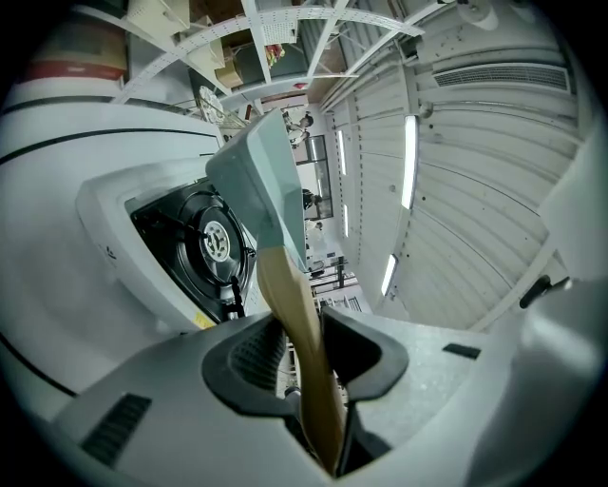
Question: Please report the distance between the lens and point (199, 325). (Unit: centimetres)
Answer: 14.3cm

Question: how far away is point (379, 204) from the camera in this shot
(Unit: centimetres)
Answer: 310.6cm

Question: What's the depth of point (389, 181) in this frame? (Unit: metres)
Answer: 2.527m

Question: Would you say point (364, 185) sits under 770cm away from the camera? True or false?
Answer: True

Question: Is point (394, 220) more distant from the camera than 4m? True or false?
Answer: False

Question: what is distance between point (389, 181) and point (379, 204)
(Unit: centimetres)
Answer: 68.3cm

